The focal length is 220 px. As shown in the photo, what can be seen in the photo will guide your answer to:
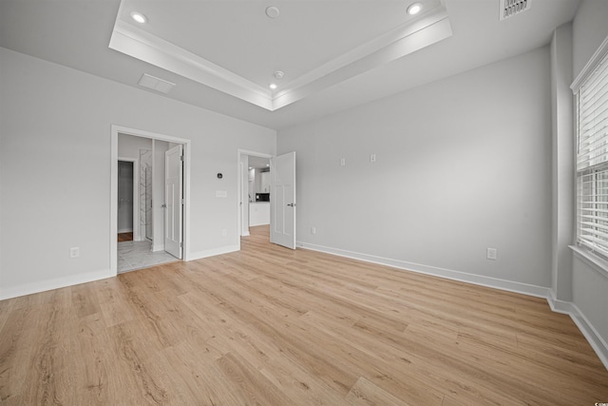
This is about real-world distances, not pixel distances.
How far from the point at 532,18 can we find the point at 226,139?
13.8ft

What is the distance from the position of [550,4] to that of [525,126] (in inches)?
42.2

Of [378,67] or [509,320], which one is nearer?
[509,320]

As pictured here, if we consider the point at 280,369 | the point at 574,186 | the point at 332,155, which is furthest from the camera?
the point at 332,155

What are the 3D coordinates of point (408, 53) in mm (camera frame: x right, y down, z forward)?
(1112, -1595, 2348)

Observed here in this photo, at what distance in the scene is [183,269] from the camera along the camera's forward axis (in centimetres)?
329

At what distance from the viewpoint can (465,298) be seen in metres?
2.32

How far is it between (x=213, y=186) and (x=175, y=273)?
1.61 metres

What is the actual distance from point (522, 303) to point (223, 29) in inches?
163

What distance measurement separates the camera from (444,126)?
289 centimetres

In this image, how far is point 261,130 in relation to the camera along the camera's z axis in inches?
192

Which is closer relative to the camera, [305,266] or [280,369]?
[280,369]

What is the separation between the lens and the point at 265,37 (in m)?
2.43

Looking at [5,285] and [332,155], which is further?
[332,155]

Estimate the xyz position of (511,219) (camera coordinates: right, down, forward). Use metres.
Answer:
(2.34, 0.18, 2.48)

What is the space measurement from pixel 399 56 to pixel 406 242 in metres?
2.38

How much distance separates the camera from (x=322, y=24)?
225 cm

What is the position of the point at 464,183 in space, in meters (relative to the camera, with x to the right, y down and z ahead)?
(2.01, -0.24, 2.75)

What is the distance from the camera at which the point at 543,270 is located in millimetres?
2320

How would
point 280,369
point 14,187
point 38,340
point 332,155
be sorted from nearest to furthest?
point 280,369
point 38,340
point 14,187
point 332,155

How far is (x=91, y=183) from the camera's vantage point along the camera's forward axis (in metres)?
2.82

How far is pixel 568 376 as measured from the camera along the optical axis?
1308mm

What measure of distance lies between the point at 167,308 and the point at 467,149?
12.4ft
